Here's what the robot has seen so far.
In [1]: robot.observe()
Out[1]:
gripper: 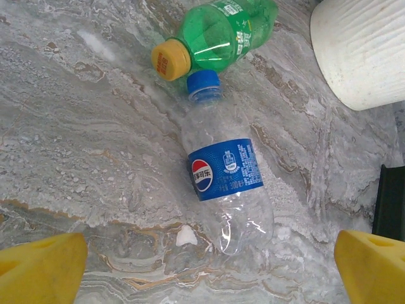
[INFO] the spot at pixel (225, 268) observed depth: 23.5 centimetres
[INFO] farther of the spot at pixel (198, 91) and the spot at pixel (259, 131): the spot at pixel (259, 131)
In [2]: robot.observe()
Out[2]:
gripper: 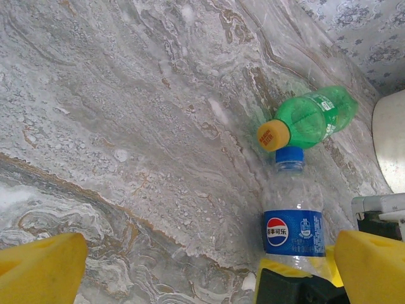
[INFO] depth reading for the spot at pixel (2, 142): 15.9 centimetres
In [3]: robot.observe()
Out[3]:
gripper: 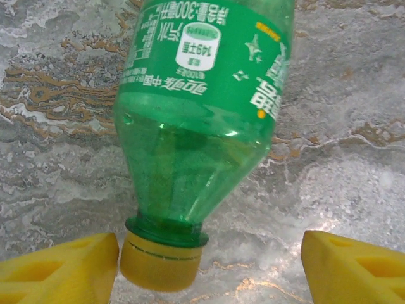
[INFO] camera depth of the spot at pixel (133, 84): 7.6 centimetres
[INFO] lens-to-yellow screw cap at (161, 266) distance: 8.2 centimetres
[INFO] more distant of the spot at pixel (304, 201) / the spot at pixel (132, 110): the spot at pixel (304, 201)
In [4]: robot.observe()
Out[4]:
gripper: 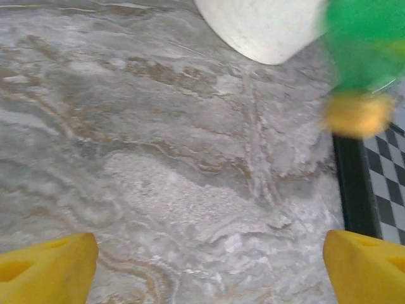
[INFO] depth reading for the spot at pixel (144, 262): 20.6 centimetres
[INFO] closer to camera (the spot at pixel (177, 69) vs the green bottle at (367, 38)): the green bottle at (367, 38)
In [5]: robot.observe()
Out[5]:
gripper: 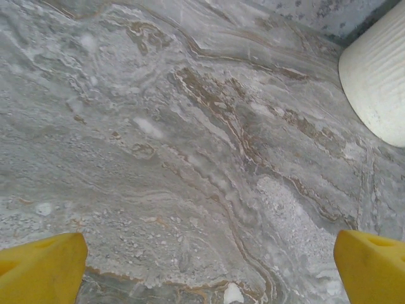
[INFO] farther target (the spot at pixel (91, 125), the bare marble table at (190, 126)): the bare marble table at (190, 126)
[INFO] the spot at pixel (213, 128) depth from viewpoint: 28.5 centimetres
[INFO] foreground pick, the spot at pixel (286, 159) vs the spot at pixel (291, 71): the spot at pixel (286, 159)
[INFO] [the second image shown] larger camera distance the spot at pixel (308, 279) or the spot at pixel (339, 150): the spot at pixel (339, 150)
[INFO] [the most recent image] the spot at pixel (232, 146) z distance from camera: 28.8 centimetres
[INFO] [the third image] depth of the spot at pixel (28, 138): 11.2 centimetres
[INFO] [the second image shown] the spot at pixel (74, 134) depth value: 18.4 centimetres
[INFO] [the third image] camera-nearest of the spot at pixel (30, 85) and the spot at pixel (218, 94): the spot at pixel (218, 94)
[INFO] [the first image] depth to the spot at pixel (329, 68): 40.8 centimetres
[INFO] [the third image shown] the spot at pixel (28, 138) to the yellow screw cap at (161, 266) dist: 8.5 centimetres
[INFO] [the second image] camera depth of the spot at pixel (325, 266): 22.9 centimetres
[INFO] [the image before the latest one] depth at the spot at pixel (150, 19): 31.1 centimetres
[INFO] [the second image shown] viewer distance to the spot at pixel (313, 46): 39.8 centimetres
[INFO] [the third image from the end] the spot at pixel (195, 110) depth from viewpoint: 7.0 centimetres
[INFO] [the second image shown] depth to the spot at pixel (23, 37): 17.6 centimetres
